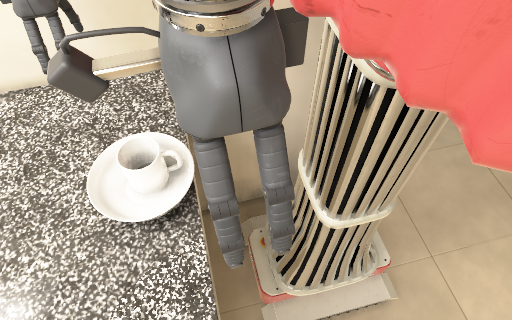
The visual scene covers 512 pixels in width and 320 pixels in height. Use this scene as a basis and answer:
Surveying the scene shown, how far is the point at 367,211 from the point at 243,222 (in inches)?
31.96

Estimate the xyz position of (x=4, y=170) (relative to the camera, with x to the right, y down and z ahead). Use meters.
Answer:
(-0.577, 0.024, 0.795)

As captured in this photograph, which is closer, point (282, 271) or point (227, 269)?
point (282, 271)

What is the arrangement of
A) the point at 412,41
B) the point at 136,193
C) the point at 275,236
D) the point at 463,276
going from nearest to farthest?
the point at 412,41 < the point at 275,236 < the point at 136,193 < the point at 463,276

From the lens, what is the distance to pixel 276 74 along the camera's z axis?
0.600 feet

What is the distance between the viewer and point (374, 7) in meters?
0.06

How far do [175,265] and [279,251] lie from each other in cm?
46.3

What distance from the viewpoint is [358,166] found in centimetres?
72.4

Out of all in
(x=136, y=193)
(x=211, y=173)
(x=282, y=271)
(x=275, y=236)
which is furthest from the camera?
(x=282, y=271)

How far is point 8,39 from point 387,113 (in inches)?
34.54

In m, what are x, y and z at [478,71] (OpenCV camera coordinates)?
(0.036, -0.014, 0.057)

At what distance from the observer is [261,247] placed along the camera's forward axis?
139.1 cm

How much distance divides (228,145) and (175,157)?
1.957 ft

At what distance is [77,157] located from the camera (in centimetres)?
81.4

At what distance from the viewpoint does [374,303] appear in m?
1.37

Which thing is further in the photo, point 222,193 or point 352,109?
point 352,109

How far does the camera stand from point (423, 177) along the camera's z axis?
1.85 m

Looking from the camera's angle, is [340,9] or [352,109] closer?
[340,9]

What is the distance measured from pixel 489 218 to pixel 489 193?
0.15m

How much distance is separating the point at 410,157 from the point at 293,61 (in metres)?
0.58

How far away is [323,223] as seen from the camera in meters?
0.91

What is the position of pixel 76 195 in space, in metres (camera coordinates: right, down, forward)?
(-0.391, 0.077, 0.756)

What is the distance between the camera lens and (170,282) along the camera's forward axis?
2.124 feet
